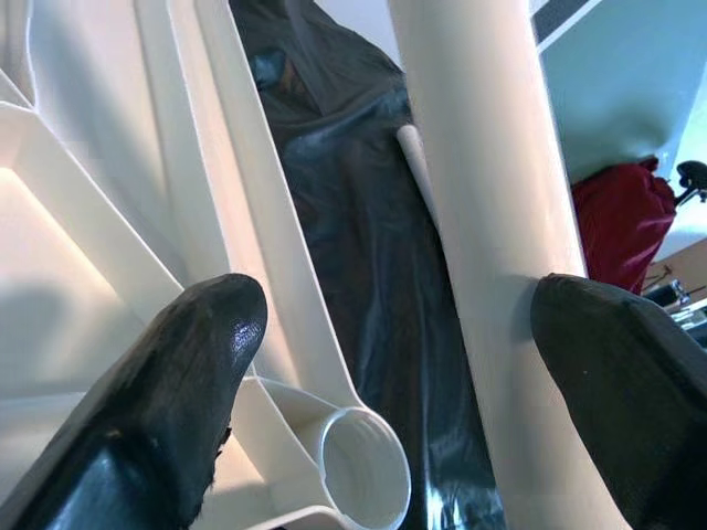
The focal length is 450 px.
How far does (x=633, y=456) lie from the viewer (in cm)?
6.9

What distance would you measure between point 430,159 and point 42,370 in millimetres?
128

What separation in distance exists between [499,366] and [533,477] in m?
0.025

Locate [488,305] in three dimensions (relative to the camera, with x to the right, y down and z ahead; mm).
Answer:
(30, 9, 104)

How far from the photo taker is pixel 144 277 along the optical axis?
0.162 m

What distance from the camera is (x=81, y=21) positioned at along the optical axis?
0.216 meters

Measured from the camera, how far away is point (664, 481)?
63 millimetres

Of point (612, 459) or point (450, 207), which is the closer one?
point (612, 459)

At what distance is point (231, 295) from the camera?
90mm

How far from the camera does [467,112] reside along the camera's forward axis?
104mm

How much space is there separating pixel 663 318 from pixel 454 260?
47 mm

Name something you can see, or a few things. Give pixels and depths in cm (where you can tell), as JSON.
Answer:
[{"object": "leg", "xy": [486, 166], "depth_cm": 10.3}, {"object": "corner socket", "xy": [359, 469]}]

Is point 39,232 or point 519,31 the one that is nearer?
point 519,31

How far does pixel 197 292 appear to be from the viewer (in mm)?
81

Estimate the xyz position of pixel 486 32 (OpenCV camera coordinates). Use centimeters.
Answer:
(2.9, -5.4, 10.3)

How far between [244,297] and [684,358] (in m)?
0.078

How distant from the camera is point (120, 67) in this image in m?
0.222

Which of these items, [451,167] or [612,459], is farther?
[451,167]
